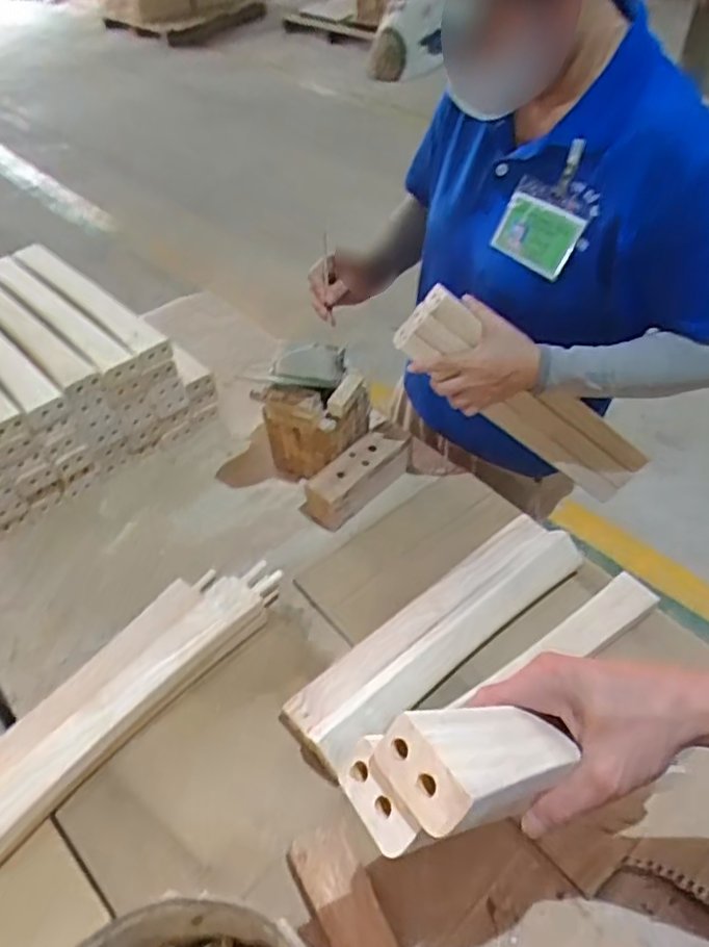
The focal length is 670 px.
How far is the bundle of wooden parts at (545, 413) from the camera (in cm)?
84.5
